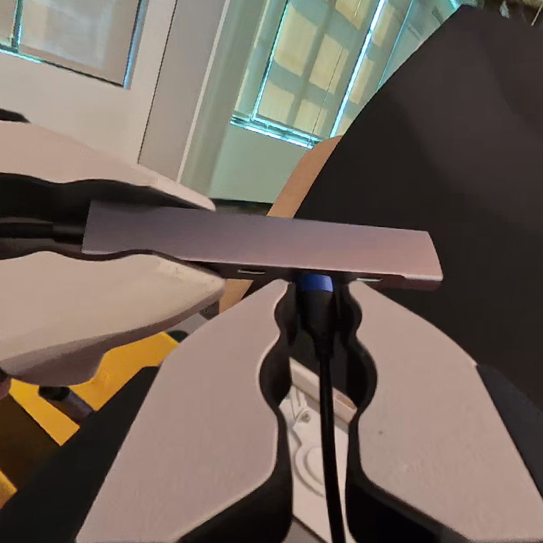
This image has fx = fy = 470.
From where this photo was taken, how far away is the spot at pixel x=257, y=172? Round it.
Roughly 492 centimetres.
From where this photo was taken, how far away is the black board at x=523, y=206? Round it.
Roughly 40 centimetres.
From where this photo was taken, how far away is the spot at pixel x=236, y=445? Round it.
Roughly 8 centimetres.
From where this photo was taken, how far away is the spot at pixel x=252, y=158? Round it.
Roughly 474 centimetres.
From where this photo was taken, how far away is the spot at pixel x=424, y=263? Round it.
Roughly 14 centimetres.
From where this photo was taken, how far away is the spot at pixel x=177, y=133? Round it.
Roughly 352 centimetres.
